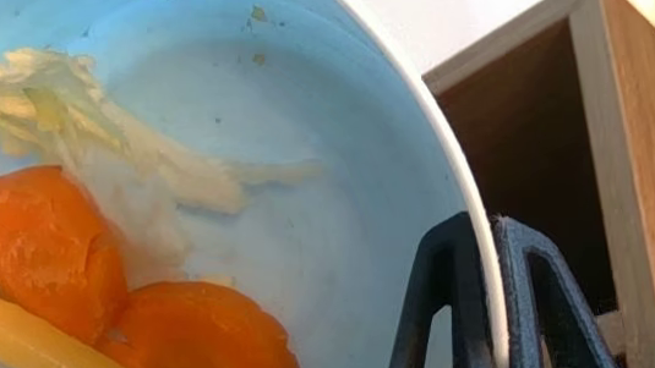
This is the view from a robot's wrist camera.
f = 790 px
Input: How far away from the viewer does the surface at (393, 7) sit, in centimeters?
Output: 57.1 cm
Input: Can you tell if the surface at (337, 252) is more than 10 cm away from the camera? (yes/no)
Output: Yes
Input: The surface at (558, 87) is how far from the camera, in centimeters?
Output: 42.0 cm
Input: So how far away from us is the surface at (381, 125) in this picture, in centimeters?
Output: 13.3 cm
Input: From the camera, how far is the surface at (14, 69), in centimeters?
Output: 14.4 cm
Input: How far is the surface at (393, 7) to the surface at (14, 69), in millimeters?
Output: 451 mm
